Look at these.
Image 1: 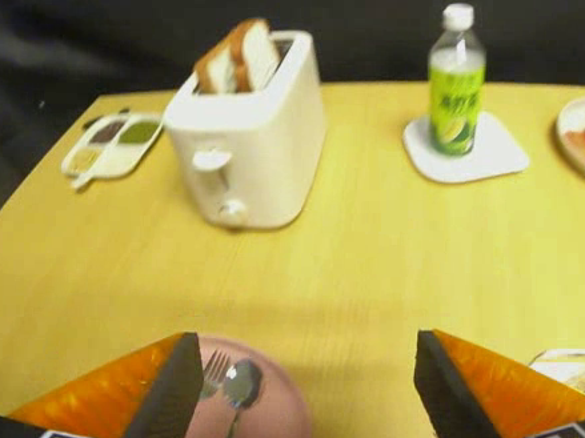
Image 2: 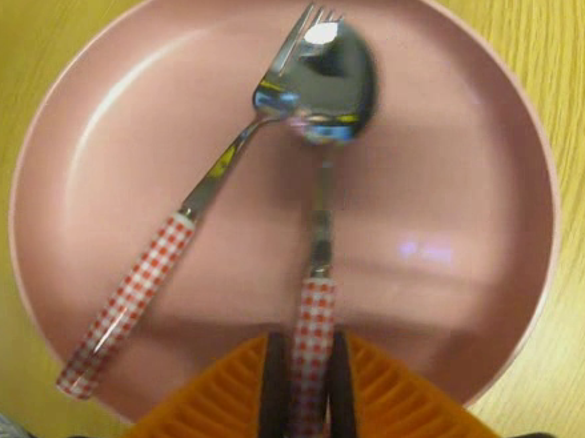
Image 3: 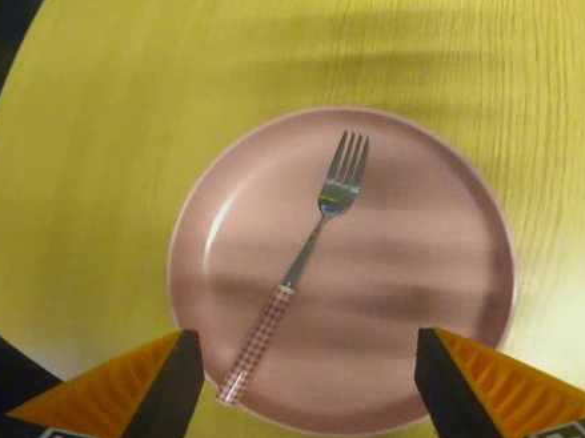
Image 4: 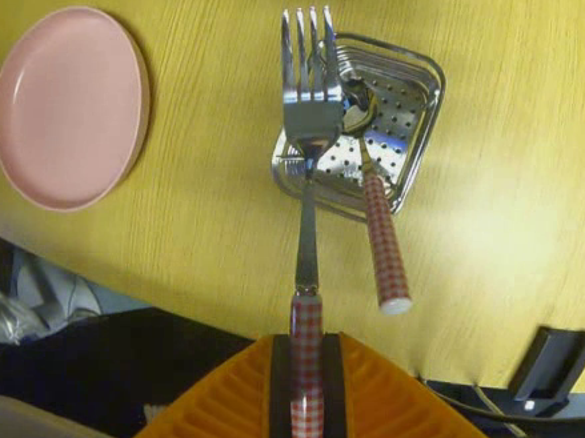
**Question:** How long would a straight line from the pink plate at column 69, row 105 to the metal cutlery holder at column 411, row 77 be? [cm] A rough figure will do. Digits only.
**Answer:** 31

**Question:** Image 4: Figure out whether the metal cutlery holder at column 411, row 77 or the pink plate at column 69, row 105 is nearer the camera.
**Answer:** metal cutlery holder

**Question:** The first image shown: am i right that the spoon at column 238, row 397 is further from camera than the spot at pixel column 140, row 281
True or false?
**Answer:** False

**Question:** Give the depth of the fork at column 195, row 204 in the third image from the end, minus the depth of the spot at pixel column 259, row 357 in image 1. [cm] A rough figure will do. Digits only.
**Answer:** -20

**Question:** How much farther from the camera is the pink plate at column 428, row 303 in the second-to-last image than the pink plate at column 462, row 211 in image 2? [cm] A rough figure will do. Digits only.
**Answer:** 8

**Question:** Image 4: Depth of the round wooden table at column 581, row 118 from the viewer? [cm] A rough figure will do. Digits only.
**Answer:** 27

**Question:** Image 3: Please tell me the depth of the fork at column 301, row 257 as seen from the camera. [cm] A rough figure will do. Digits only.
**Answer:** 26

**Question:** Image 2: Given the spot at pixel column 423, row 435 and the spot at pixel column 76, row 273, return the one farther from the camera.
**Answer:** spot at pixel column 76, row 273

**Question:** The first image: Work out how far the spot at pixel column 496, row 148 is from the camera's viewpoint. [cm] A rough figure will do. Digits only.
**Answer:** 52

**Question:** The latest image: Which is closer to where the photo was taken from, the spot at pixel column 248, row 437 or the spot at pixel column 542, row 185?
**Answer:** spot at pixel column 248, row 437

